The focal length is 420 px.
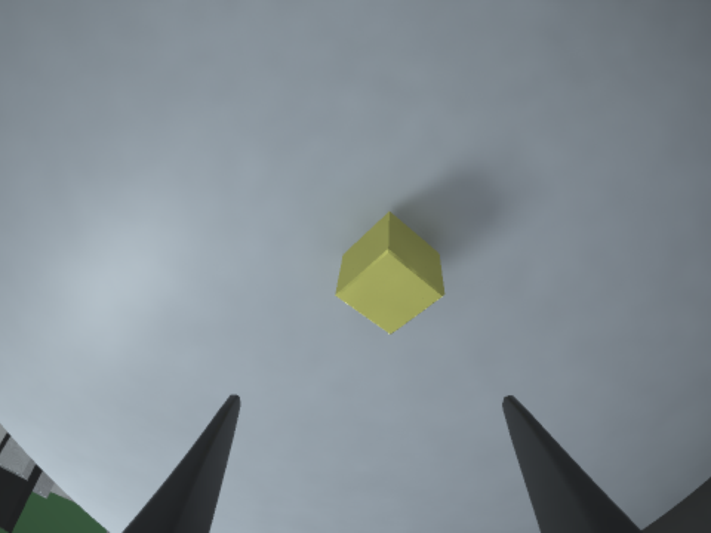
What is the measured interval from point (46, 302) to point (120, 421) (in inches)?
6.18

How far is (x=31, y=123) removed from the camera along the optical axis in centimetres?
17.8

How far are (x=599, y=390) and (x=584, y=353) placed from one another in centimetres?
5.0

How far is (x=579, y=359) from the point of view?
247 millimetres

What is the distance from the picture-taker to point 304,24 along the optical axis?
5.89 inches

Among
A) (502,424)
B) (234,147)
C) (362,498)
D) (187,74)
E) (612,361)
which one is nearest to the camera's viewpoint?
(187,74)

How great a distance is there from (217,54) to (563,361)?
0.874ft

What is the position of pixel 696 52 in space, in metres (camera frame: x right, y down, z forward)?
(0.160, -0.098, 0.131)

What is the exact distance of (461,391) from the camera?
27.2 centimetres

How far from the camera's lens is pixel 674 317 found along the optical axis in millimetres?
220

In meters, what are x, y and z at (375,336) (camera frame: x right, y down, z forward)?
(0.012, 0.042, 0.247)

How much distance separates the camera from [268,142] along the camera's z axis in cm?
18.2

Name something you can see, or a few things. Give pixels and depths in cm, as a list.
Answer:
- block (390, 274): 17.6 cm

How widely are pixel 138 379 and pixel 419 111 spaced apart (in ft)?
0.961

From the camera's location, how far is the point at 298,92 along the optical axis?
16.7 centimetres

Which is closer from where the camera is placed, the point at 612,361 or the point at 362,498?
the point at 612,361

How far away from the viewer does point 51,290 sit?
10.03 inches

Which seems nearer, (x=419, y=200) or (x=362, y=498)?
(x=419, y=200)
